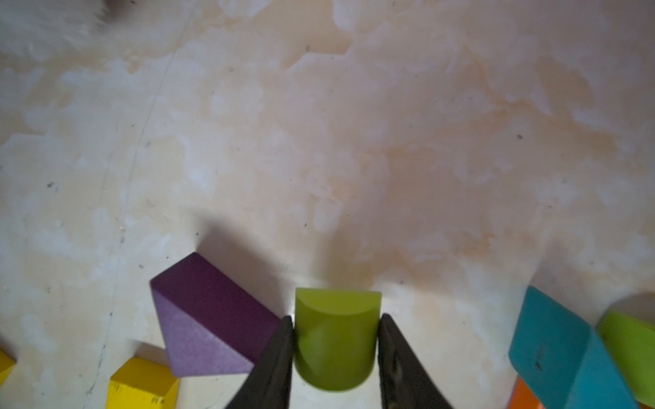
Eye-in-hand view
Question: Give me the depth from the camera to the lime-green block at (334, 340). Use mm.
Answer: Its depth is about 86 millimeters.

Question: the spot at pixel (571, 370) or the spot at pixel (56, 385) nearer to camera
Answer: The spot at pixel (571, 370) is closer to the camera.

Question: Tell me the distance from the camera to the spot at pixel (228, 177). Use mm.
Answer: 114 millimeters from the camera.

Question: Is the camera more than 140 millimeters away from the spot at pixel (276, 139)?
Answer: no

